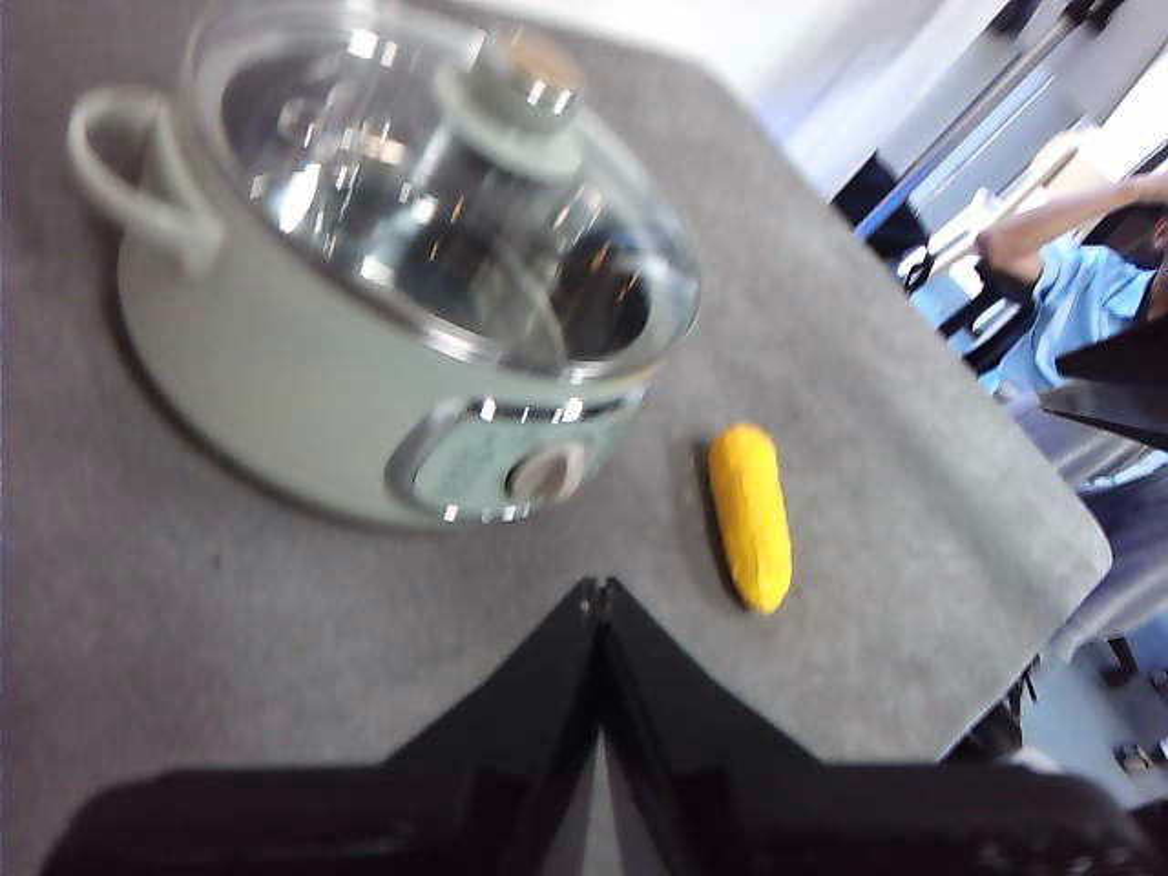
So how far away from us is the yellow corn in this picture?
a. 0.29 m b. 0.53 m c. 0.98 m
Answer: b.
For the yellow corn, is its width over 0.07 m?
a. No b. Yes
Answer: a.
